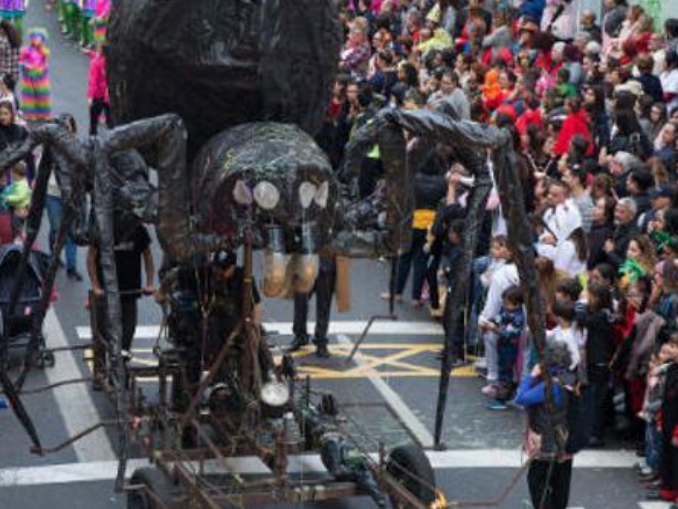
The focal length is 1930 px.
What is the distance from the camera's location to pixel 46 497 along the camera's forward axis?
1285 cm

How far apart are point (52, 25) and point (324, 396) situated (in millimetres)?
21806

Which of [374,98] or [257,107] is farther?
[374,98]

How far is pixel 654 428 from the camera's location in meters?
13.3

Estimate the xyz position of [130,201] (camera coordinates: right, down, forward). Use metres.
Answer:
(-1.19, -0.31, 11.05)

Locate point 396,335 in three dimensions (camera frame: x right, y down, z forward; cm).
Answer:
(50, 71, 1704)

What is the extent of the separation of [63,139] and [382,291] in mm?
8149

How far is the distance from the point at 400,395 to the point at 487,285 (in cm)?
113

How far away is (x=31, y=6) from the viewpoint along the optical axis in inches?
1404

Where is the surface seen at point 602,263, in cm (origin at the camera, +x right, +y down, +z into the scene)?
(202, 7, 1487)

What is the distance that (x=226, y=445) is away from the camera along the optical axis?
12.3 m

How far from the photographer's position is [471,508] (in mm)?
12868

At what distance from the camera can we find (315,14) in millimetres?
12222

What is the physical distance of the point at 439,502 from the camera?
1137 centimetres

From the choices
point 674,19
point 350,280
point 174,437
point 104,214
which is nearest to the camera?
point 104,214

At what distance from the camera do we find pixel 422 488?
1168 cm

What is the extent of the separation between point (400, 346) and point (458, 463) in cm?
305

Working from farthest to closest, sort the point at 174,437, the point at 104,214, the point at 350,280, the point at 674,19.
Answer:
the point at 674,19, the point at 350,280, the point at 174,437, the point at 104,214

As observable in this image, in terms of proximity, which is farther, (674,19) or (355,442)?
(674,19)

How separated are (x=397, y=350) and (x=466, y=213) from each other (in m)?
5.69

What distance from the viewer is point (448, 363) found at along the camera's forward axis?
11.1 metres

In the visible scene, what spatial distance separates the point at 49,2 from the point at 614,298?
23.2 m

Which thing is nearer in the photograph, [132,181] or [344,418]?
[132,181]
